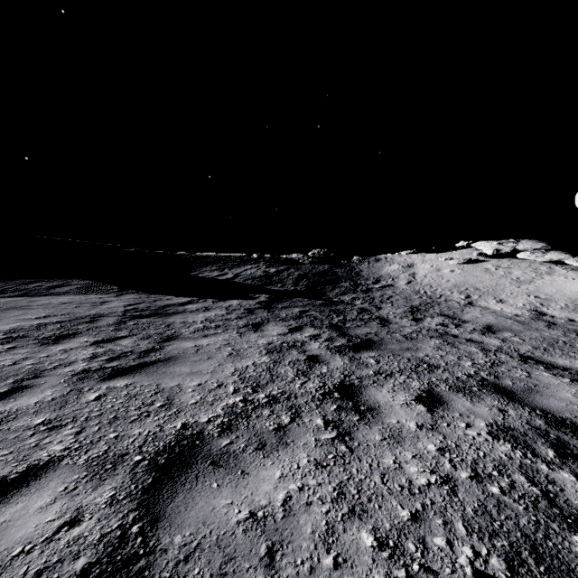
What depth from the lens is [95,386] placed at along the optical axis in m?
3.74

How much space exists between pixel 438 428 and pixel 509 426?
2.55ft

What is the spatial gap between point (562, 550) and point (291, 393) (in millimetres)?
2555

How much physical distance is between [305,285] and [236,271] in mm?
4499

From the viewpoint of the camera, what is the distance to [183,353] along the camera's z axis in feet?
16.9

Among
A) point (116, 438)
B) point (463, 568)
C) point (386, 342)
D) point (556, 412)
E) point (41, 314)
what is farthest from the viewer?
point (41, 314)

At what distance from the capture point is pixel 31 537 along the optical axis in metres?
1.66

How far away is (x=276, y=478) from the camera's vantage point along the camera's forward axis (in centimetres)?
219

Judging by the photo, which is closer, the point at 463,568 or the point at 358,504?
the point at 463,568

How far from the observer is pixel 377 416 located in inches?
124

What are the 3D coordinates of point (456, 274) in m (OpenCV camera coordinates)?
(8.36, -0.74, 14.41)

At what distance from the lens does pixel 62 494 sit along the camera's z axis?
1.98 m

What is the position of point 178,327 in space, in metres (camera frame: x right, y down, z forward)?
(-2.71, 0.94, 7.08)

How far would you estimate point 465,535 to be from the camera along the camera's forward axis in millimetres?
1752

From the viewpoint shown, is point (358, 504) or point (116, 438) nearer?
point (358, 504)

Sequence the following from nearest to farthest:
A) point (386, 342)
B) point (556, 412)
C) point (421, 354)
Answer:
point (556, 412) < point (421, 354) < point (386, 342)

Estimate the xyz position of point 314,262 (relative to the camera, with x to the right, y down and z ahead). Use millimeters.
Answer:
(1762, -1824, 19781)

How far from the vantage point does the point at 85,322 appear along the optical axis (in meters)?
7.11

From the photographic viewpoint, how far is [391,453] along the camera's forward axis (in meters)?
2.52

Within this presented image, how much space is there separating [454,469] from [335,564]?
134 cm

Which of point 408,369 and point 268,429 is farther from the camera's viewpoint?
point 408,369

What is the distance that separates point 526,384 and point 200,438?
4.51 meters

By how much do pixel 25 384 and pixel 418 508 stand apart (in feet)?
15.2
